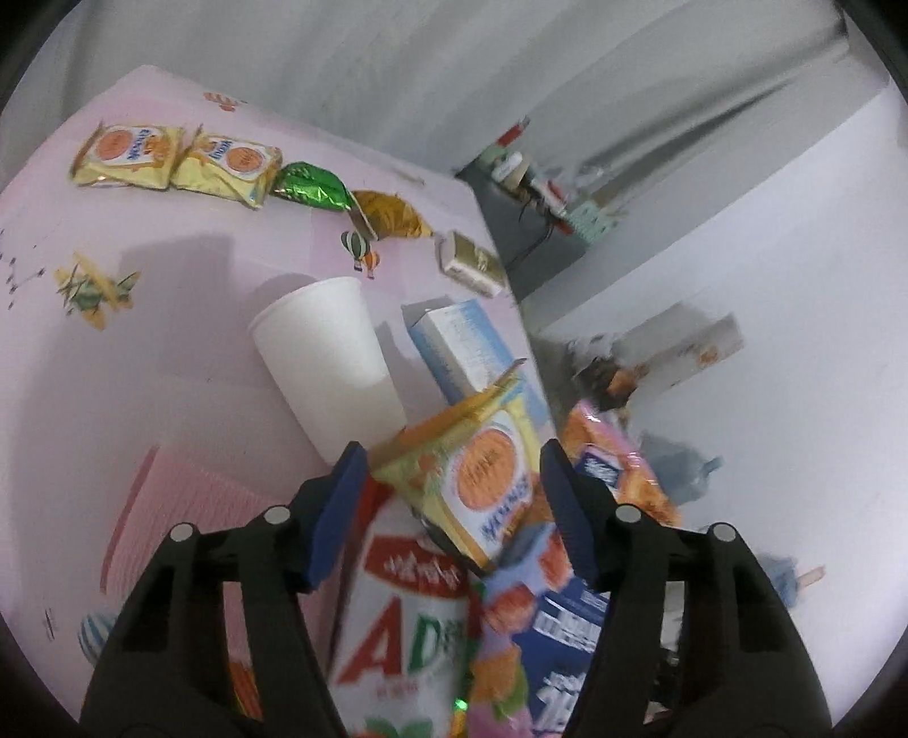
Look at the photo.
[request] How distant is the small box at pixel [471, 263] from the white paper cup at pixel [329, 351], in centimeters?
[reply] About 24.3 centimeters.
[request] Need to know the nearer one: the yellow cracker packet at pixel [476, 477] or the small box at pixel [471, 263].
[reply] The yellow cracker packet.
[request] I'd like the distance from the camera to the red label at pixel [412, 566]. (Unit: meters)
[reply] About 0.136 meters.
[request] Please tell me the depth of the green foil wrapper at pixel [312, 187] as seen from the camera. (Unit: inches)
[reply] About 10.6 inches.
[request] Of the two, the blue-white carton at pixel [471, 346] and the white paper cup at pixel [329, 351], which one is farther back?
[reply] The blue-white carton.
